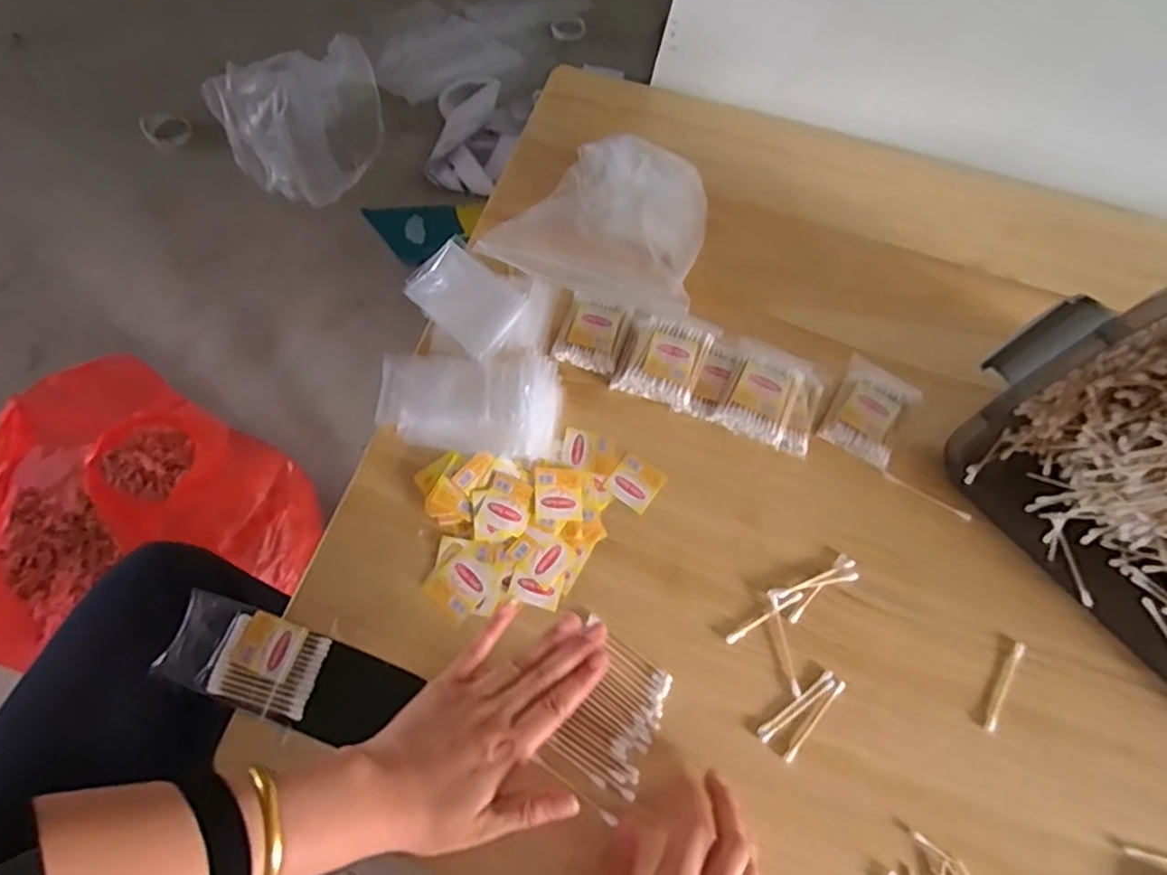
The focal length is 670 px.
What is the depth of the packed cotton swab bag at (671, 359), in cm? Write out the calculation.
Edge pixels: (700, 321), (666, 406)
Physical span ~ 8.0 cm
Span in the image = sqrt((700 - 666)**2 + (406 - 321)**2) = 92 px
Depth = focal length * physical span / span in the image = 670 * 8.0 / 92 = 58.3 cm
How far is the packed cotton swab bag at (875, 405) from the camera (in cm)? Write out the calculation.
Edge pixels: (889, 372), (851, 455)
Physical span ~ 7.9 cm
Span in the image = sqrt((889 - 851)**2 + (455 - 372)**2) = 91 px
Depth = focal length * physical span / span in the image = 670 * 7.9 / 91 = 58.2 cm
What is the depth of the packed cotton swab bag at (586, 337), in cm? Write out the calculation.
Edge pixels: (602, 304), (580, 368)
Physical span ~ 6.2 cm
Span in the image = sqrt((602 - 580)**2 + (368 - 304)**2) = 68 px
Depth = focal length * physical span / span in the image = 670 * 6.2 / 68 = 61.1 cm
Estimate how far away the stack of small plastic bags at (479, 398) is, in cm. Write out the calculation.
Edge pixels: (379, 394), (561, 407)
Physical span ~ 15.5 cm
Span in the image = sqrt((561 - 379)**2 + (407 - 394)**2) = 182 px
Depth = focal length * physical span / span in the image = 670 * 15.5 / 182 = 57.1 cm
